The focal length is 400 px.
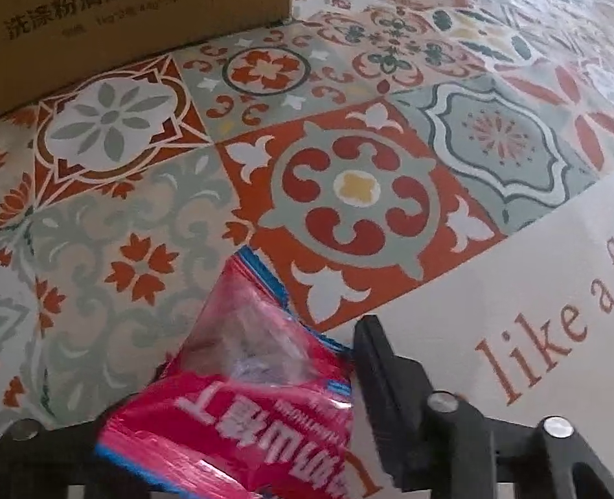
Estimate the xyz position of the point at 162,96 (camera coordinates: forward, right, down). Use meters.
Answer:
(0.198, -0.079, -0.083)

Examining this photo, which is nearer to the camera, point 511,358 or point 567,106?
point 511,358

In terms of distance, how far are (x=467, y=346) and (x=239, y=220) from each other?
0.322 ft

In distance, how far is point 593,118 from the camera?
21.2cm

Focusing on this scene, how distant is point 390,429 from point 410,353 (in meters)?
0.051

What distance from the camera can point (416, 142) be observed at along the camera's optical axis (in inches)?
7.24

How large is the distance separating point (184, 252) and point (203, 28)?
0.160 metres

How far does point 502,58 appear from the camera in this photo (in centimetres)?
24.0

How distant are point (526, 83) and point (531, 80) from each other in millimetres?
10

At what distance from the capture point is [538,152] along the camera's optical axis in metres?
0.187

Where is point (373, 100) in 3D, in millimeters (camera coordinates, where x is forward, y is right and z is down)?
(200, 36, -79)

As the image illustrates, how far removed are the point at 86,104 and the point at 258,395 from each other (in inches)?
7.90

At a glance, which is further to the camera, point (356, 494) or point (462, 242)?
point (462, 242)

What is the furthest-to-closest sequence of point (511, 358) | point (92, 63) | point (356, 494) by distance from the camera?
1. point (92, 63)
2. point (511, 358)
3. point (356, 494)

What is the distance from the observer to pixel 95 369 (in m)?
0.120

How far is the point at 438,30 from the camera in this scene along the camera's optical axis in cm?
25.5

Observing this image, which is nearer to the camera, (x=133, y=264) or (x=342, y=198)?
(x=133, y=264)

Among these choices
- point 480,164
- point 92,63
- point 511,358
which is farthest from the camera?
point 92,63

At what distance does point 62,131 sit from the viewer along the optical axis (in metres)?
0.181

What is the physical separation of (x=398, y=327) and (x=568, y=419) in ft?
0.253

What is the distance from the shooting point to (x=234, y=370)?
0.080 m

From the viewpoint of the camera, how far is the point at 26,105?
0.642ft

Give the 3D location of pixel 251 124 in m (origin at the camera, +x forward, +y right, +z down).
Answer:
(0.186, -0.027, -0.061)
